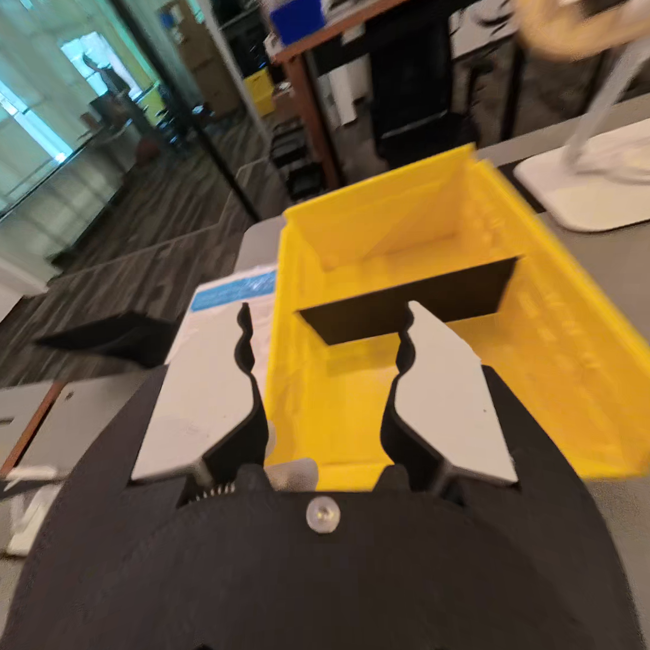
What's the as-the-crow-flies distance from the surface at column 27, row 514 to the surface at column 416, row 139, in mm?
2401 mm
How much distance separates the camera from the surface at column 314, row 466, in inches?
7.3 in
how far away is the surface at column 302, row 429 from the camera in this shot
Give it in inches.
9.0 in
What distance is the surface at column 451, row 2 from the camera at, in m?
1.047 m
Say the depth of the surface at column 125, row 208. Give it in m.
4.613 m
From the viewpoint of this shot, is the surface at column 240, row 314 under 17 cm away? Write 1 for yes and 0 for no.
1
